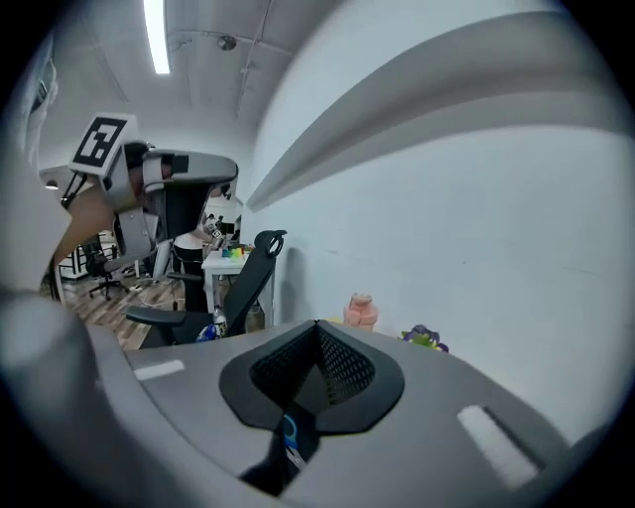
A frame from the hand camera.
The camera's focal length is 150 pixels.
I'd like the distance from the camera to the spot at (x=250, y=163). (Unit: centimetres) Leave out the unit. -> 223.0
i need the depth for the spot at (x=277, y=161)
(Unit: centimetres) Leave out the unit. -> 79.1
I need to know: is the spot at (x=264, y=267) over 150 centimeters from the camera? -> nope
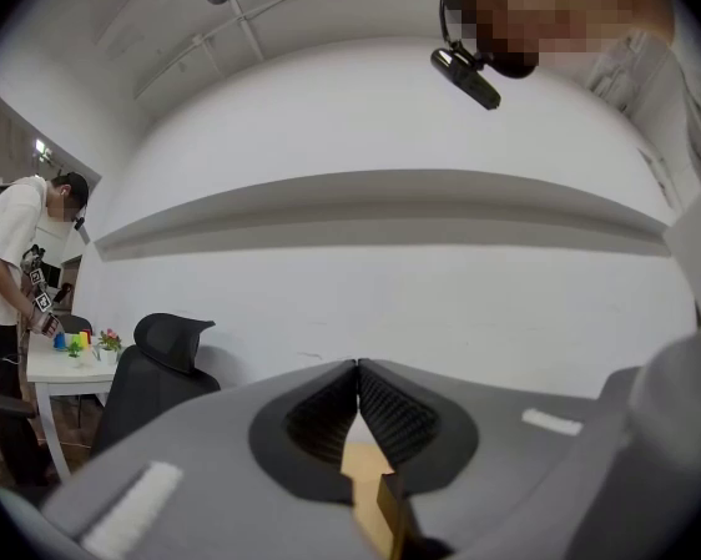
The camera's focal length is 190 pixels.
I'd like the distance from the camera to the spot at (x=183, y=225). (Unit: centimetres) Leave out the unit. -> 70.1
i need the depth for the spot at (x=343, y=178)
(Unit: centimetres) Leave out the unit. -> 47.1
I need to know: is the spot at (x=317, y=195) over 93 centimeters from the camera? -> nope
